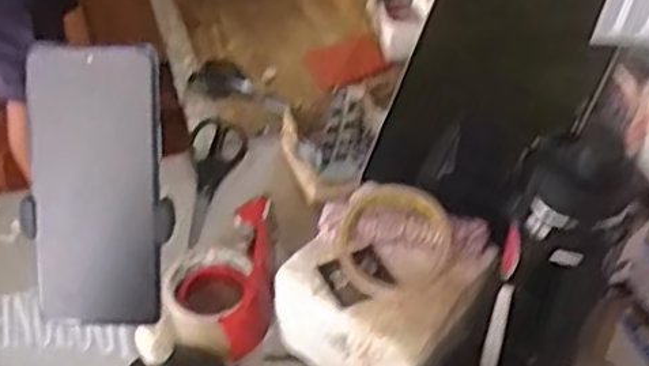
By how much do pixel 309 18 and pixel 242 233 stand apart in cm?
47.3

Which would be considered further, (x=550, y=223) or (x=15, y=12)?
(x=15, y=12)

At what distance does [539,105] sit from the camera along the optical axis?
782 millimetres

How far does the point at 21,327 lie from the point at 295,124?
1.161 feet

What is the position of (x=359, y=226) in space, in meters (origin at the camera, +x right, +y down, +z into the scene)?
(0.029, 0.036, 0.684)

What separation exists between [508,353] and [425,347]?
0.070 metres

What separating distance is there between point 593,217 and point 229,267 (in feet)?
1.216

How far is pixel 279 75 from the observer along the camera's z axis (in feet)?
3.639

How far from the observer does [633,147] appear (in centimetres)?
67.8

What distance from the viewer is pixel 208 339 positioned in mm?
773

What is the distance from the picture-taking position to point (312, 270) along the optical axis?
684 millimetres

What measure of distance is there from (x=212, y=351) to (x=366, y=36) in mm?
573

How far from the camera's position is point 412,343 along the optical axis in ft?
2.112

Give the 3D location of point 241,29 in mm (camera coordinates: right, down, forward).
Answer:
(-119, -219, 1191)

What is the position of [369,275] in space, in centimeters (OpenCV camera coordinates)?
(3.7, 7.6, 67.5)

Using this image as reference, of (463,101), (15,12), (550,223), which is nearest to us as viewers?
(550,223)

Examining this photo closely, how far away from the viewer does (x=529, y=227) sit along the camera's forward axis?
23.95 inches

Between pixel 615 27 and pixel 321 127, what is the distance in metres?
0.451

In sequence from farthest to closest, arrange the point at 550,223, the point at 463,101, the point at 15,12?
the point at 15,12 → the point at 463,101 → the point at 550,223

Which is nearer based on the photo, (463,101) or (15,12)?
(463,101)

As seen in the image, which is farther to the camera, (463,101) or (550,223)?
(463,101)

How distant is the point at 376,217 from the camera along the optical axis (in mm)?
685

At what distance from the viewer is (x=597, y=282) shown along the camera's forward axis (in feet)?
2.005
